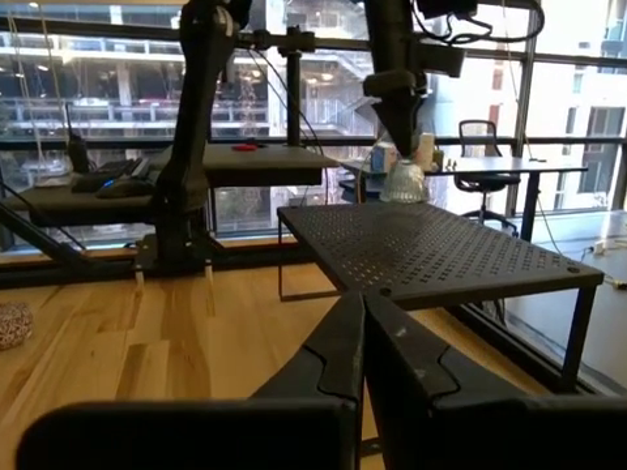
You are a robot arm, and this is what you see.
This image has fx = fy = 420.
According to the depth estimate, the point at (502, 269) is 34.9 centimeters from the camera.
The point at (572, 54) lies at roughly 364.1 centimeters from the camera.
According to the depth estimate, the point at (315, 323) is 54.9 centimeters from the camera.
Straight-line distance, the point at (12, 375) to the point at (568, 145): 442.4 centimeters.
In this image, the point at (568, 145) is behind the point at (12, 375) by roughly 339.8 centimeters.
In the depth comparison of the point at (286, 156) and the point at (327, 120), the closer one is the point at (286, 156).
